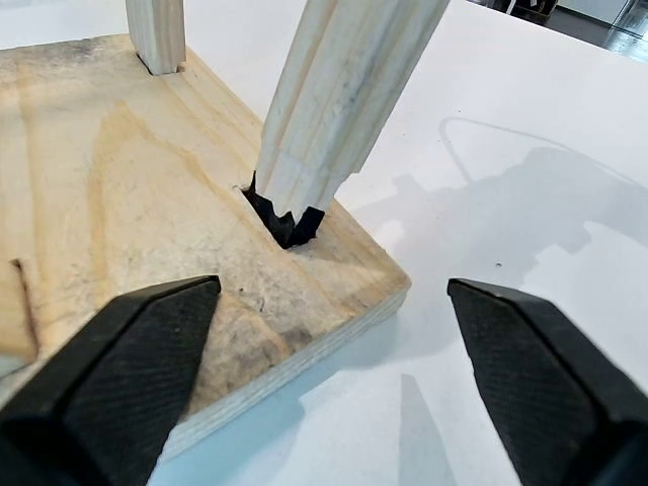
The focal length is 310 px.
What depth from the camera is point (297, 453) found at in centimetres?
9.7

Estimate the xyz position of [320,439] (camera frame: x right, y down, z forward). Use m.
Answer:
(-0.003, 0.057, 0.099)

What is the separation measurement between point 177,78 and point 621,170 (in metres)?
0.321

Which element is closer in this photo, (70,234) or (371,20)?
(371,20)

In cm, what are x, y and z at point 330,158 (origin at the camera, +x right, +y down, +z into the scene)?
(0.0, -3.4, 9.8)

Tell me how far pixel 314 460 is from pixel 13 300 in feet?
0.327

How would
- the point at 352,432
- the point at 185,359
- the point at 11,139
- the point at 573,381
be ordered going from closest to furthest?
the point at 573,381 → the point at 185,359 → the point at 352,432 → the point at 11,139

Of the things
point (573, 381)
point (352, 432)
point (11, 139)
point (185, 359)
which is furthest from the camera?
point (11, 139)

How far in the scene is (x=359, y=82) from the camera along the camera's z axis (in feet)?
0.261

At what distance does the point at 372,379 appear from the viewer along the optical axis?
113 millimetres

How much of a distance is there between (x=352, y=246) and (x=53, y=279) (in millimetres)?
98

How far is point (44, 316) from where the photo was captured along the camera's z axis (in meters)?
0.087

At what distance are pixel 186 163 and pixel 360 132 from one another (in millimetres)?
83

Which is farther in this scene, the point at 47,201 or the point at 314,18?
the point at 47,201

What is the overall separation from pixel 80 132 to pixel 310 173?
117mm

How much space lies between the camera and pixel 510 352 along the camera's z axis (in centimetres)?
6.8

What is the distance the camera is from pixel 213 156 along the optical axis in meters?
0.140

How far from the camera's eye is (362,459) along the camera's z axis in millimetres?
97

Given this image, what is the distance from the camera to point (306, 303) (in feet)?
0.334

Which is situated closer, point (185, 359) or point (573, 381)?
point (573, 381)

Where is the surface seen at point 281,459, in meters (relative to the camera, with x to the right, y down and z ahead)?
(-0.015, 0.061, 0.096)

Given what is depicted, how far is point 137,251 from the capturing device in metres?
0.104

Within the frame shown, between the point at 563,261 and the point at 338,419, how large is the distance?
145mm
